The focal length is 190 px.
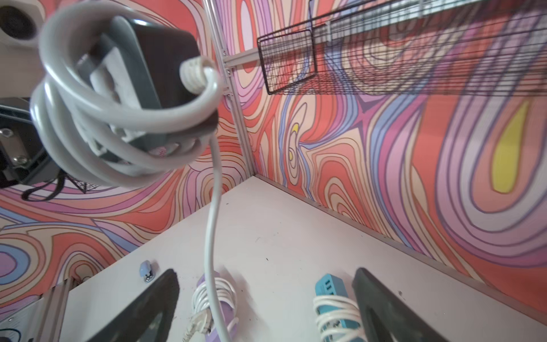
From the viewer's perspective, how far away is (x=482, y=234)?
1.184 feet

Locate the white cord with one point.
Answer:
(217, 184)

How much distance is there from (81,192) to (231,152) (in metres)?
0.509

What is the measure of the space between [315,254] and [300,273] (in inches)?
2.52

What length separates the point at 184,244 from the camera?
619 millimetres

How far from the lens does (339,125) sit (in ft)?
1.656

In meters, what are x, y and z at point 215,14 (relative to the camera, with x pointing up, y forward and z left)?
(0.508, 0.669, 0.169)

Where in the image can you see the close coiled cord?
(104, 166)

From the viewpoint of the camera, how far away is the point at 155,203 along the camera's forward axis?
2.346ft

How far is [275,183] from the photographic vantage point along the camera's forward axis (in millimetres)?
823

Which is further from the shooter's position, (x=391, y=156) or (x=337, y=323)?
(x=391, y=156)

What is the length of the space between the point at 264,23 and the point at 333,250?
60.9cm

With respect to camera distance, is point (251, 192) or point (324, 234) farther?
point (251, 192)

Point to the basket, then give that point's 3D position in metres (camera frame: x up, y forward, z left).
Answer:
(414,52), at (0.191, 0.332, -0.261)

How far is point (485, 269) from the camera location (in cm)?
37.8

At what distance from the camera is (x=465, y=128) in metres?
0.326

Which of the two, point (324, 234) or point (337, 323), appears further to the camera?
point (324, 234)

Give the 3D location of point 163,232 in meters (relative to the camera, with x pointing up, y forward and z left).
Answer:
(-0.208, 0.685, 0.359)

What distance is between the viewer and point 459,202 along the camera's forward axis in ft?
1.220

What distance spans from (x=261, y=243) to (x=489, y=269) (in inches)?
19.06
